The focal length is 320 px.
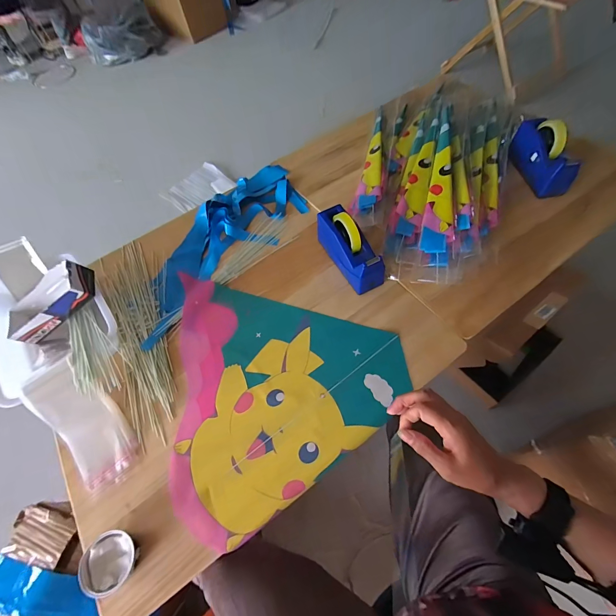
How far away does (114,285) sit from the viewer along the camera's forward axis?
827 millimetres

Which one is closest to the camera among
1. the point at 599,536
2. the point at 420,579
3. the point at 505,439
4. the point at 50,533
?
the point at 599,536

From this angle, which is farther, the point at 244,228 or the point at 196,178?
the point at 196,178

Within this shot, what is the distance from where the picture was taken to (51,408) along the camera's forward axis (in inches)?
24.44

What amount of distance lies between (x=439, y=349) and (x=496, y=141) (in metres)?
0.664

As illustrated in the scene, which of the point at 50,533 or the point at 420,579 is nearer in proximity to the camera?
the point at 420,579

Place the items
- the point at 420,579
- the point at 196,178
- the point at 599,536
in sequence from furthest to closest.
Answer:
the point at 196,178 → the point at 420,579 → the point at 599,536

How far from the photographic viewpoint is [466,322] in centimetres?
69.8

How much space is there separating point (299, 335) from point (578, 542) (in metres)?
0.518

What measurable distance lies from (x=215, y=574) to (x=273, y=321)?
0.464 meters

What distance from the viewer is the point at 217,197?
0.913 meters

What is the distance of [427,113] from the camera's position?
3.371 feet

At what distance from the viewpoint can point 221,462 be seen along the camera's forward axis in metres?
0.593

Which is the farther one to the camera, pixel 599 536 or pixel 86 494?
pixel 86 494

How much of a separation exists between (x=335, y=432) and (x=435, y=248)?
46.6 centimetres

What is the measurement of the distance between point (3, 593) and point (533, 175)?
5.283ft

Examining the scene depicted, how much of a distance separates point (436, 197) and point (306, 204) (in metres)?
0.347

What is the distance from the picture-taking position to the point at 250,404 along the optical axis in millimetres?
646

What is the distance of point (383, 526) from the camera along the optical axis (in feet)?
2.364

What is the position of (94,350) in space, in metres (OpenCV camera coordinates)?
(-0.422, 0.084, 0.637)

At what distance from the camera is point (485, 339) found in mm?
930

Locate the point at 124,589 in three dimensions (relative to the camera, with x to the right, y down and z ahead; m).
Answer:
(-0.290, 0.443, 0.509)

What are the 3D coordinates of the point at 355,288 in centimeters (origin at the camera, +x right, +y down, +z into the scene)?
(11.1, -4.5, 75.3)
